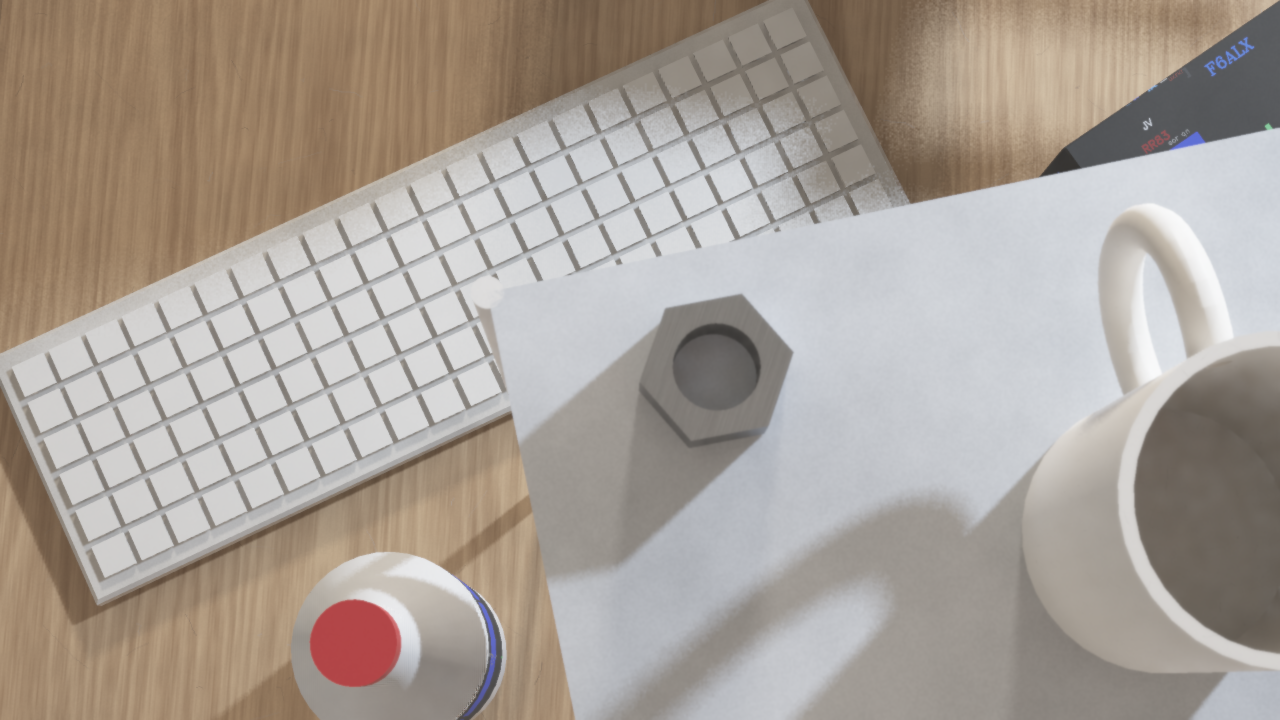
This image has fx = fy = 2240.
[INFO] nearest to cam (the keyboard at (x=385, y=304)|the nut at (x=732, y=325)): nut
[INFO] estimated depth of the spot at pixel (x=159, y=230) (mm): 1096
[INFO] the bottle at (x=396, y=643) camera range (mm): 770
